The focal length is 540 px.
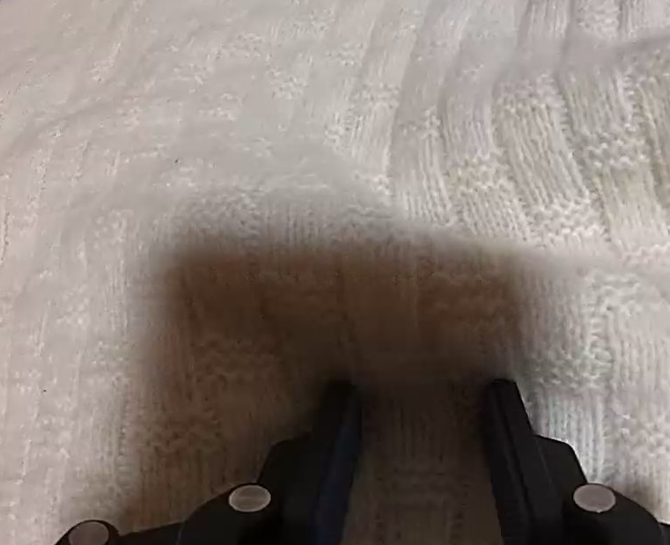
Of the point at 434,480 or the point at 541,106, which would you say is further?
the point at 541,106

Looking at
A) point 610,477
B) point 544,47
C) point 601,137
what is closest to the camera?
point 610,477

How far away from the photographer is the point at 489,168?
0.419 feet

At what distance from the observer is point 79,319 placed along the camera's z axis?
140 mm

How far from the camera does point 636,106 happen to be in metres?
0.117

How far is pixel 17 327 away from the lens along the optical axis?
0.472 ft

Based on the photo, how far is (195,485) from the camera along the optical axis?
4.63 inches

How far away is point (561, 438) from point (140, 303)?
106 mm

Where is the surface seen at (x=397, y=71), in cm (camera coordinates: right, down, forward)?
(1.8, -6.1, 15.8)

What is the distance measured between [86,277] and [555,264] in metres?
0.123

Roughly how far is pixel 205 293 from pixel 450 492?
7.3cm

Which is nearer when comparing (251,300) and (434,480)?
(434,480)

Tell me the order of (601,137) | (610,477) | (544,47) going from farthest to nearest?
1. (544,47)
2. (601,137)
3. (610,477)

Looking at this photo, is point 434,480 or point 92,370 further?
point 92,370

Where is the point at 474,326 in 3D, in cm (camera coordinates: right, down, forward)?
(2.9, 1.1, 11.0)

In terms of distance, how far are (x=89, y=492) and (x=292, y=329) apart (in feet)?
0.225

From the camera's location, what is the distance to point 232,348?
5.00 inches

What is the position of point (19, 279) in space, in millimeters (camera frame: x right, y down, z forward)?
(-102, 3, 153)

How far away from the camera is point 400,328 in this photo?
0.379ft

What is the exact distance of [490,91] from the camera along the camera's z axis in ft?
0.452

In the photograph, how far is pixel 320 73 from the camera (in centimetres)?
16.7

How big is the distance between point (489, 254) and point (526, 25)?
0.282 feet
